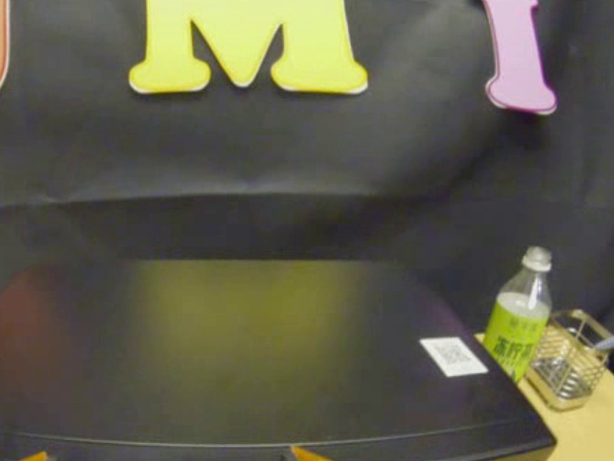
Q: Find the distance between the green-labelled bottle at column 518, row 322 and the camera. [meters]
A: about 0.418 m
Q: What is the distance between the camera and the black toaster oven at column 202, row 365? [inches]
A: about 8.2 in
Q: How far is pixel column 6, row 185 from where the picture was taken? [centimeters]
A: about 52.6 cm
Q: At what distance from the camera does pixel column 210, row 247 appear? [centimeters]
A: about 64.3 cm
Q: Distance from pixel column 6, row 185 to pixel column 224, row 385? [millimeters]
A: about 528 mm
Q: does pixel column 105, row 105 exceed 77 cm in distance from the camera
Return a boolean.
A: false
